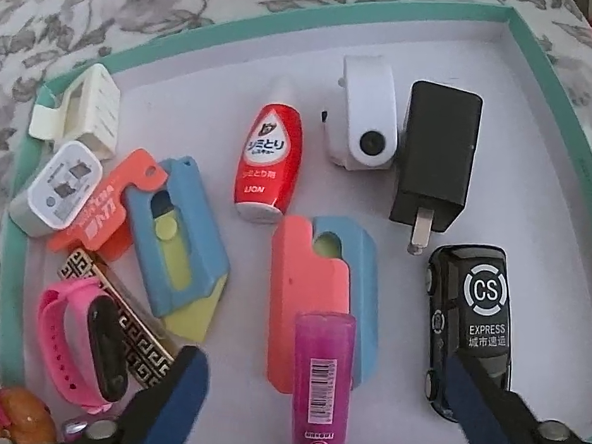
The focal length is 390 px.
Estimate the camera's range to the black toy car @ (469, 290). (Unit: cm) approximately 13.5 cm
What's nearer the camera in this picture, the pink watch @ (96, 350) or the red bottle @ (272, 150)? the pink watch
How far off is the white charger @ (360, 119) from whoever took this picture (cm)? approximately 14.1 cm
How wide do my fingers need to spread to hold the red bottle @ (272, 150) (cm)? approximately 2.7 cm
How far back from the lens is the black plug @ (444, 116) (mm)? approximately 142 mm
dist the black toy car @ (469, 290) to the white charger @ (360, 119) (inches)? approximately 3.0 in
